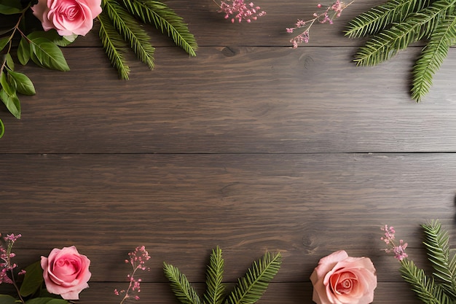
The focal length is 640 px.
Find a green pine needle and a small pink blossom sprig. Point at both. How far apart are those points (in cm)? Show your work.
Green pine needle: pixel (114, 46), depth ≈ 77.2 cm
Small pink blossom sprig: pixel (392, 244), depth ≈ 76.9 cm
Gap across the image ≈ 41.2 cm
Depth gap = 77.2 − 76.9 = 0.3 cm
Straight-line distance = √(gap across the image² + depth gap²) = √(41.2² + 0.3²) = 41.2 cm
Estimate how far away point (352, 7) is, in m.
0.766
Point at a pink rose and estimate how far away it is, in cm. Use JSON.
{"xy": [65, 272], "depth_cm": 74.7}
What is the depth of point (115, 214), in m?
0.782
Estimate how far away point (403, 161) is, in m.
0.776
